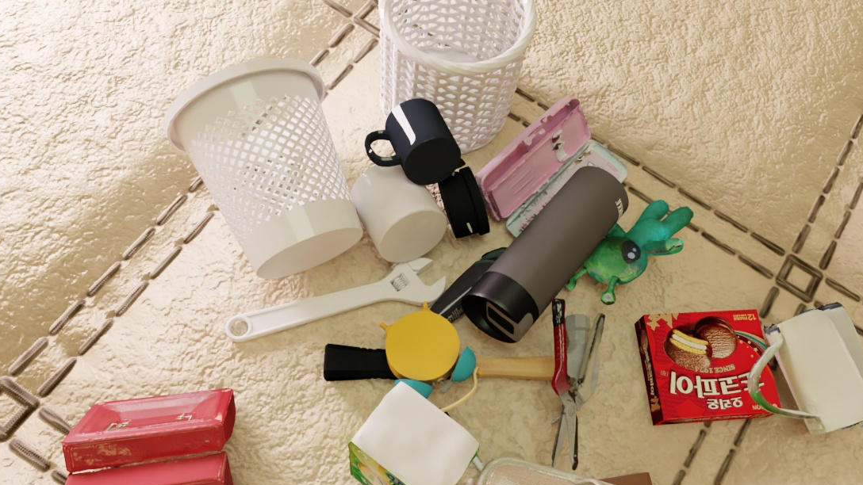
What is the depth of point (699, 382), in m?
0.895
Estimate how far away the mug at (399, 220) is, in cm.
90.9
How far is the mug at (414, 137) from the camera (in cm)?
86.9
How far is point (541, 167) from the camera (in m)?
0.953
